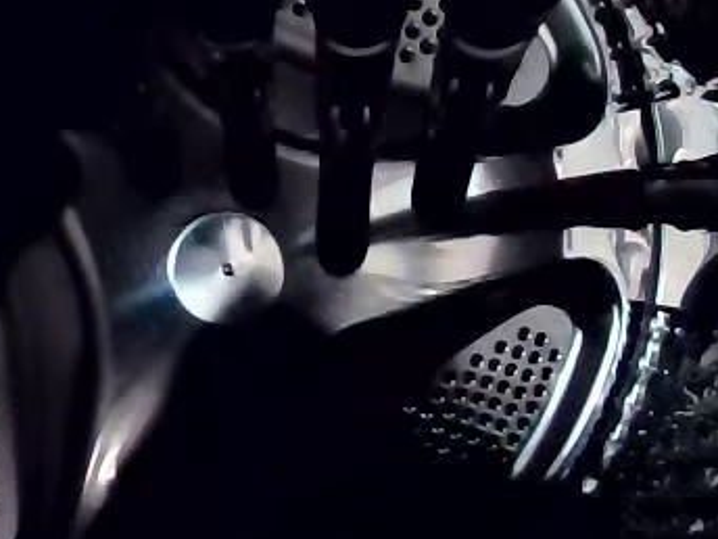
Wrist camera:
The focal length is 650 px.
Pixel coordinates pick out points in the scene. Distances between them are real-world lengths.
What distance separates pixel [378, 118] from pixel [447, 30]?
2.6 centimeters

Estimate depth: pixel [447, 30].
11.0 centimeters

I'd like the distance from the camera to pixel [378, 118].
13.3 centimeters

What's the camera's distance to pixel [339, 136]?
13.5 centimeters

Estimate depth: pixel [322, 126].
13.3 centimeters

